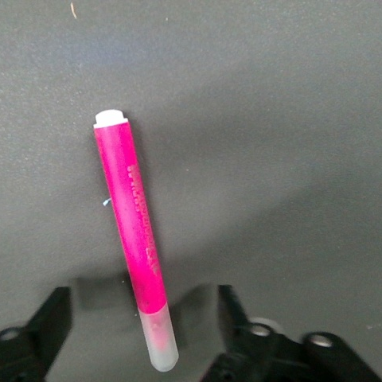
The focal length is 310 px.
how far is the hand from the pink marker at (134,245) at the finger tips about 4 centimeters
